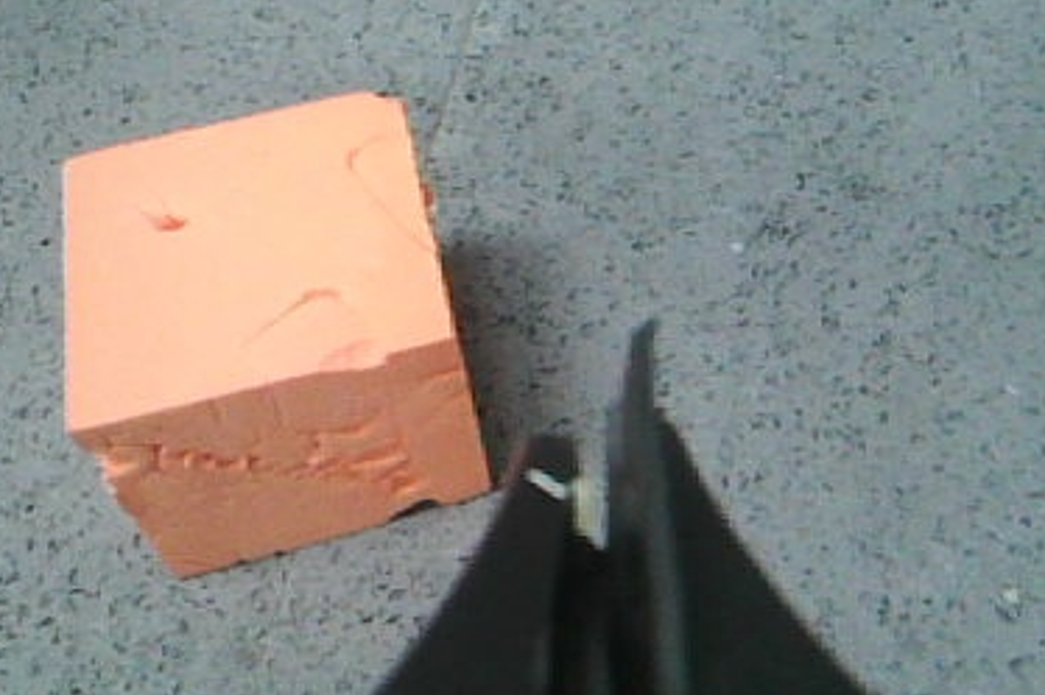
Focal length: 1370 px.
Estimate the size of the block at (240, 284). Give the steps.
True size ≈ 8.1 cm
Endpoints: (204, 126), (299, 542)
Size in the image = √((299 - 204)² + (542 - 126)²) = 427 px
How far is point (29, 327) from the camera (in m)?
0.305
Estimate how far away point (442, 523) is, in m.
0.270
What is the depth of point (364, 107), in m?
0.260
